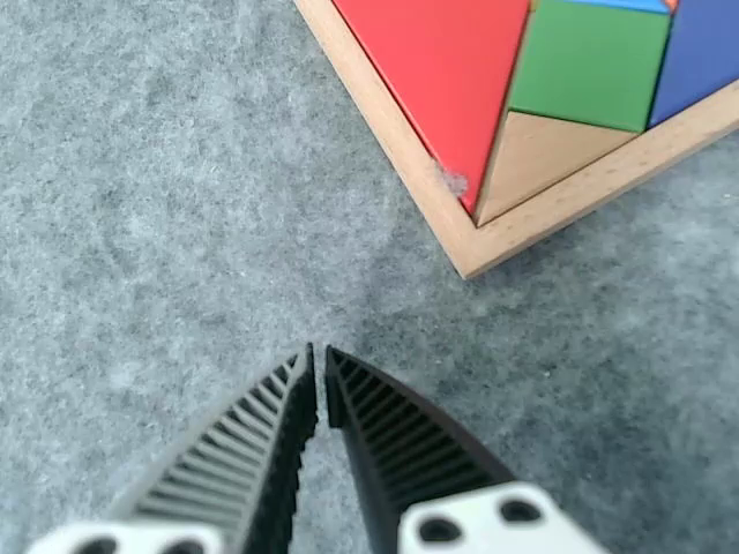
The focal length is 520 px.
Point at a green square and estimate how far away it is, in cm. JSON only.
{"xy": [591, 58], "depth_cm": 14.4}
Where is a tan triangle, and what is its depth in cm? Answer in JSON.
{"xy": [543, 150], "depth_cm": 14.2}
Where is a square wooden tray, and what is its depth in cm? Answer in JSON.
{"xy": [473, 248], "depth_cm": 14.1}
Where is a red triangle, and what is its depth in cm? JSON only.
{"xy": [442, 54], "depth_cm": 15.4}
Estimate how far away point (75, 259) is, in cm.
18.1
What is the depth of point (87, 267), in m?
0.179
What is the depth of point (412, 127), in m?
0.153
